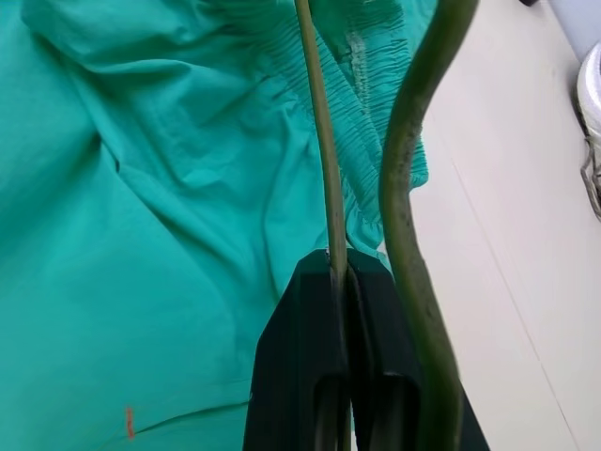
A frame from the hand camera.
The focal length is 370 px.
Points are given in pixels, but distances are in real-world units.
Distance from the spot at pixel x=203, y=310 to the spot at pixel x=132, y=147? Round it. Tell me briefly. Best guess: 3 in.
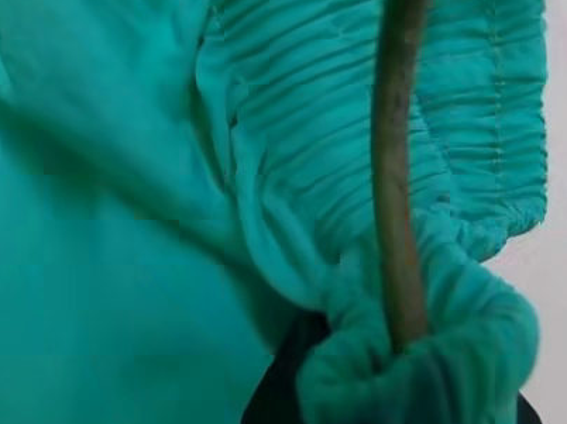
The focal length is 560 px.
Distance from the spot at pixel x=536, y=162 to the spot at pixel x=271, y=420? Round it. Tell me briefly. Best guess: 3 in.
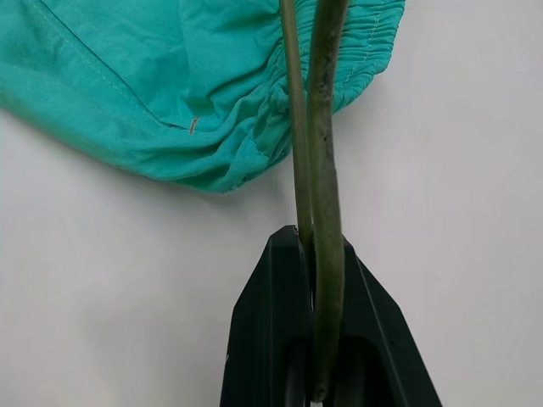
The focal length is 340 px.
Distance from the shorts located at x=170, y=93 to the spot at pixel x=366, y=80? Round it. Tell me briefly. Best guess: 3 in.
